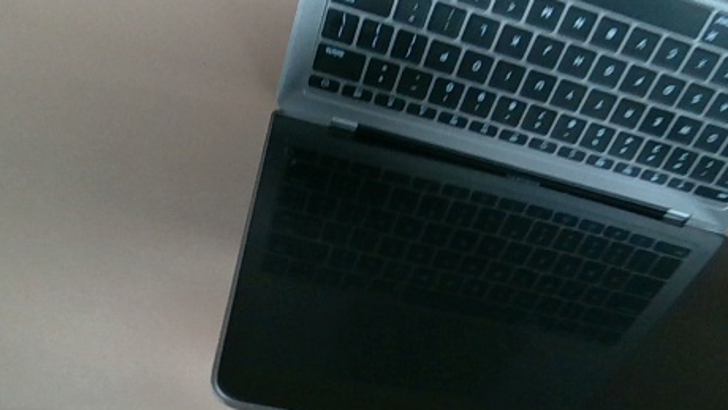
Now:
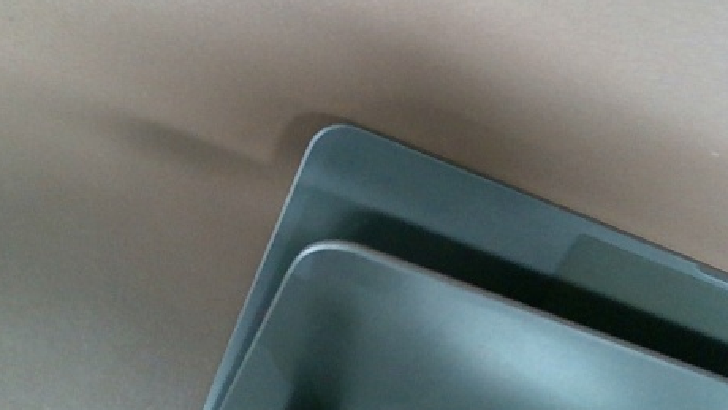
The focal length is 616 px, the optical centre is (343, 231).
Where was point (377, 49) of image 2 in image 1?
out of view
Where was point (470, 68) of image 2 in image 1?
out of view
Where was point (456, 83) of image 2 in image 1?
out of view
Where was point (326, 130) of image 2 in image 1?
out of view
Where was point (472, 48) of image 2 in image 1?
out of view
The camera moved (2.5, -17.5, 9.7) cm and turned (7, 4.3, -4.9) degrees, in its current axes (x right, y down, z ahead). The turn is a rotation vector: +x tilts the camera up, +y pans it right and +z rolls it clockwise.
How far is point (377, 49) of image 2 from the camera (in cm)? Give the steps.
Same point in image 1: out of view, so can't triangulate
Depth ≈ 16.4 cm
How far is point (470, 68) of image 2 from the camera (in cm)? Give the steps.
Same point in image 1: out of view, so can't triangulate
Depth ≈ 16.7 cm
